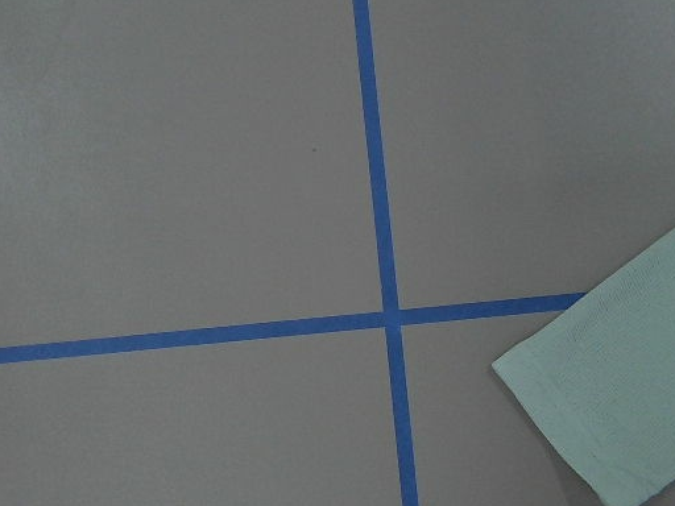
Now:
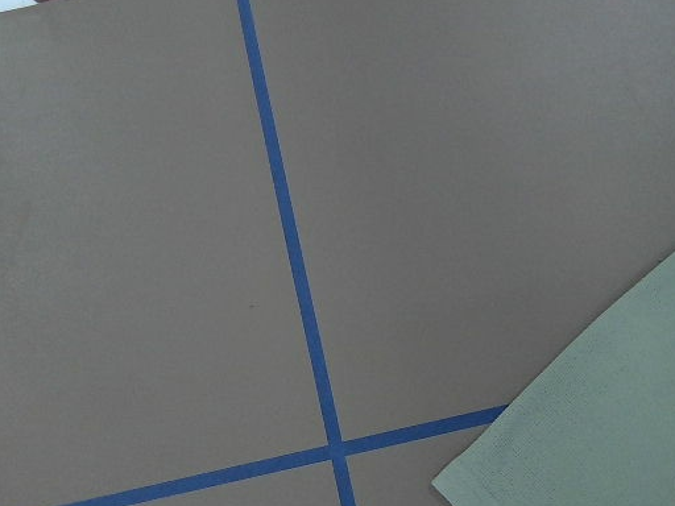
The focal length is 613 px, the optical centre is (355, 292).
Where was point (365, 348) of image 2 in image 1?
[436, 211]
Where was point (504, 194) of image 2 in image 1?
[615, 58]
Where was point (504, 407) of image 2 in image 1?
[581, 295]
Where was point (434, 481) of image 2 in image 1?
[495, 363]
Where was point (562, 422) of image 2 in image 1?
[643, 317]
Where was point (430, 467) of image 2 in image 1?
[492, 348]
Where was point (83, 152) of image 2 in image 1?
out of view
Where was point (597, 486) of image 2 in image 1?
[671, 390]
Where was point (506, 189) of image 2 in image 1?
[619, 52]
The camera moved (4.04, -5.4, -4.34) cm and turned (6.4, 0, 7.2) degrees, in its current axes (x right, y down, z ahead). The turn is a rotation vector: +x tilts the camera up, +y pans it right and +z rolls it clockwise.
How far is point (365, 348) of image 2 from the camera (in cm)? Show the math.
Same point in image 1: (436, 211)
Lens distortion: small
Corrected for the turn = (436, 211) rotated by (-6.4, 0, -7.2) degrees = (429, 270)
Parallax in y = 270 - 348 = -78 px
Pixels from centre = 270 - 292 = -22 px
Depth = (focal length · move down - pixels from centre · move ahead) / parallax = (613 · (-5.4) - (-22) · (-4.34)) / (-78) = (-3310.2 - 95.48) / (-78) = -3405.68 / (-78) = 43.7 cm
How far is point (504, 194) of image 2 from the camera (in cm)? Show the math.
Same point in image 1: (615, 58)
Lens distortion: small
Corrected for the turn = (615, 58) rotated by (-6.4, 0, -7.2) degrees = (579, 104)
Parallax in y = 104 - 194 = -90 px
Pixels from centre = 104 - 292 = -188 px
Depth = (focal length · move down - pixels from centre · move ahead) / parallax = (613 · (-5.4) - (-188) · (-4.34)) / (-90) = (-3310.2 - 815.92) / (-90) = -4126.12 / (-90) = 45.8 cm
